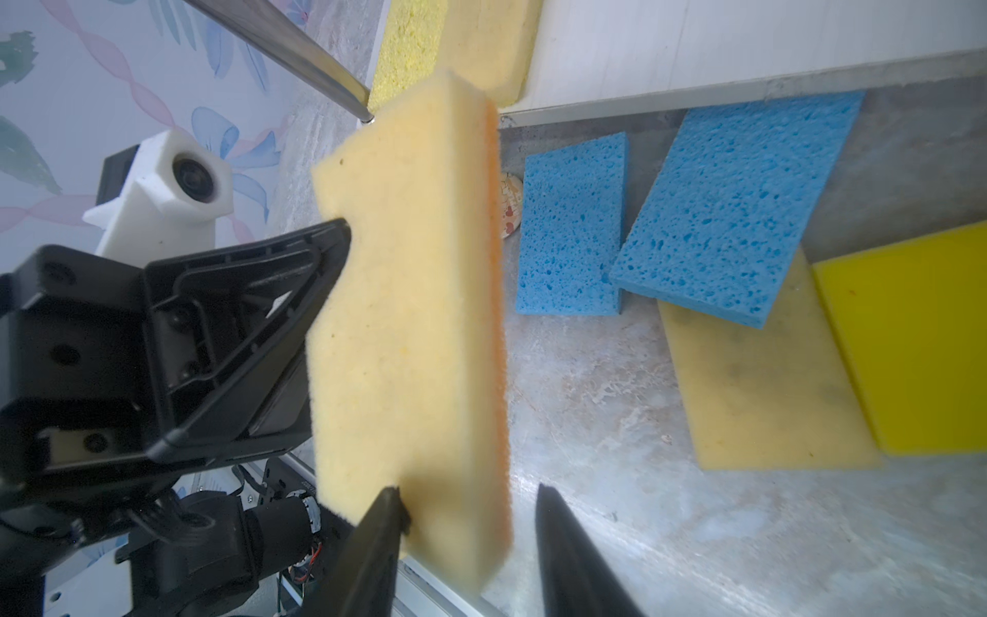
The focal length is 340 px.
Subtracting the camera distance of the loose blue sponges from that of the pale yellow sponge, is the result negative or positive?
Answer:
Negative.
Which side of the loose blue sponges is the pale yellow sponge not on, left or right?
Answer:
Right.
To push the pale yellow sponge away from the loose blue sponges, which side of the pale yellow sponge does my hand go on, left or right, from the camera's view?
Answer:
Right.
